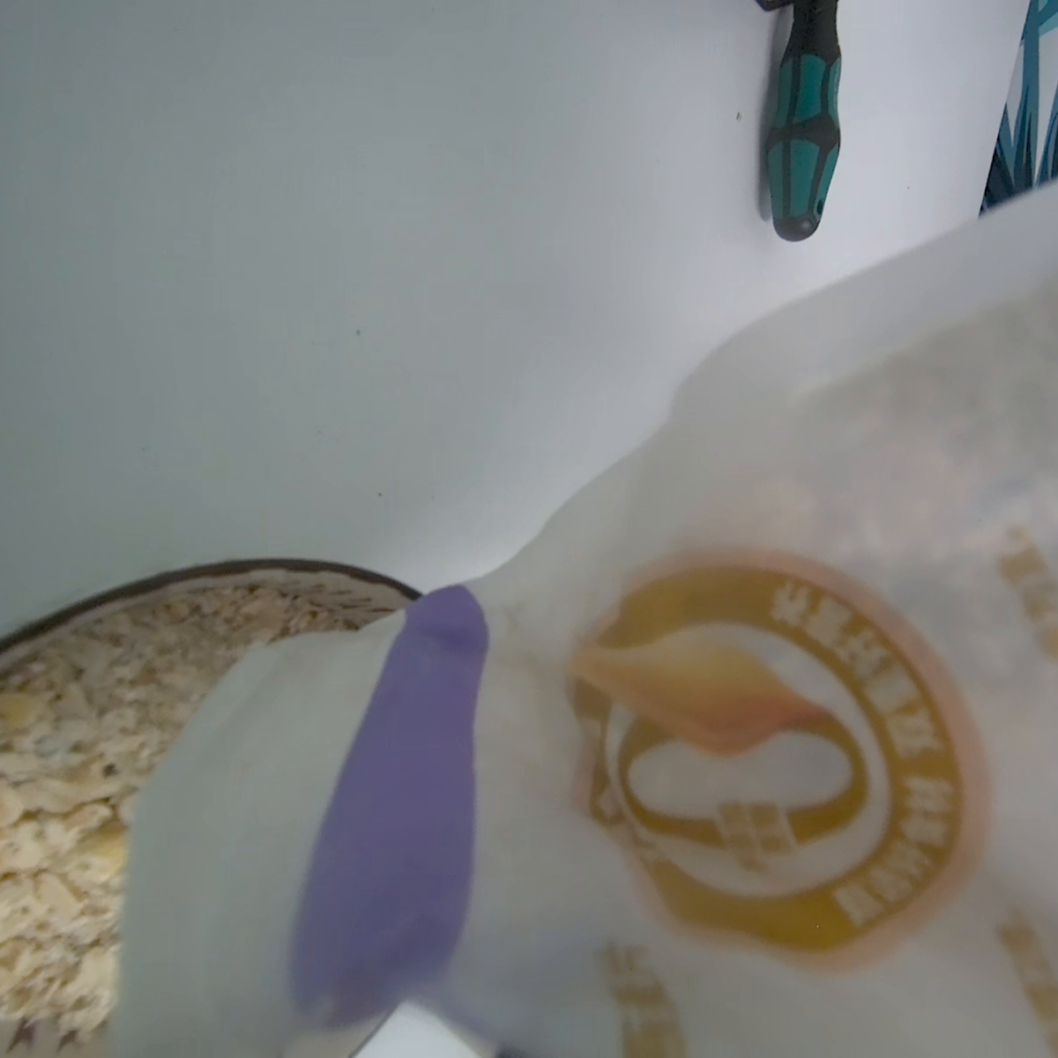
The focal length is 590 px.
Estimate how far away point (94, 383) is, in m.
0.115
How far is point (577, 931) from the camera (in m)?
0.067
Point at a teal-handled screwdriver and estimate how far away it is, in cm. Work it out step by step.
Pixel: (800, 152)
Edge pixels: (773, 113), (839, 124)
Apparent size = sqrt((839 - 773)^2 + (124 - 113)^2) = 67 px
Physical size ≈ 2.8 cm
Depth = focal length * physical size / apparent size = 590 * 2.8 / 67 = 24.7 cm
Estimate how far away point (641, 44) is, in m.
0.199
